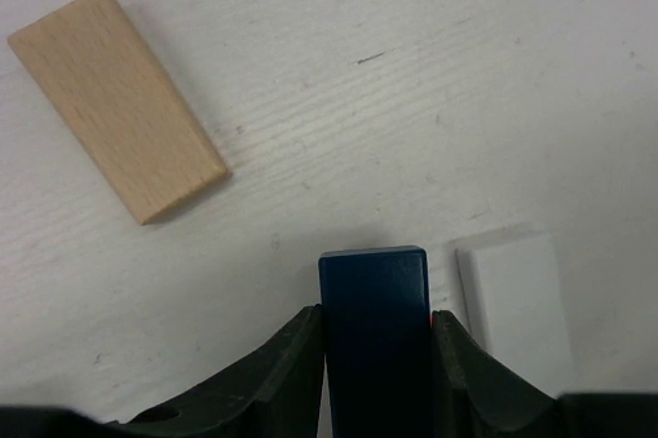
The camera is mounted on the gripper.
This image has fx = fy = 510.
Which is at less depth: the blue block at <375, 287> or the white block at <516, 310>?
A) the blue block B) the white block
A

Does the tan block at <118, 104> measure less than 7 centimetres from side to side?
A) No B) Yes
B

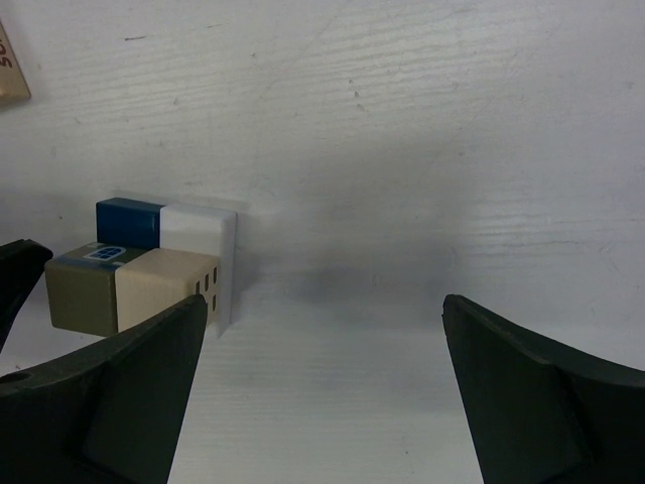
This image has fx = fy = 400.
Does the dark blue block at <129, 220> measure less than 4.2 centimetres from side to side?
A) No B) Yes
B

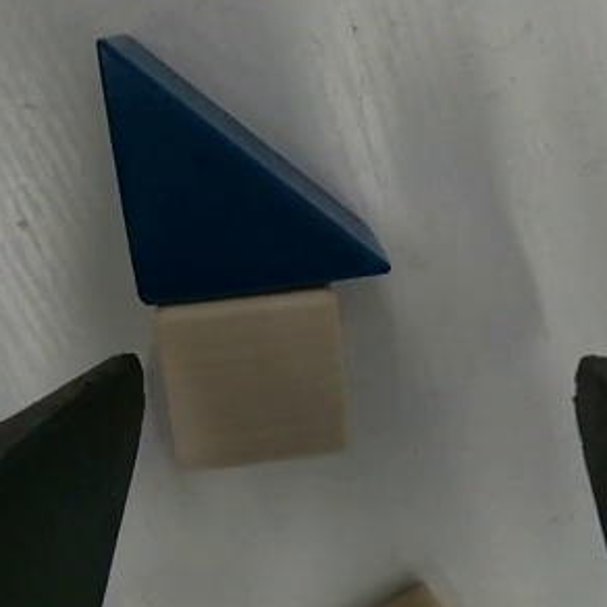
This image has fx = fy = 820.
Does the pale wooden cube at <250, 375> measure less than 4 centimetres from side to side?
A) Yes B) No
A

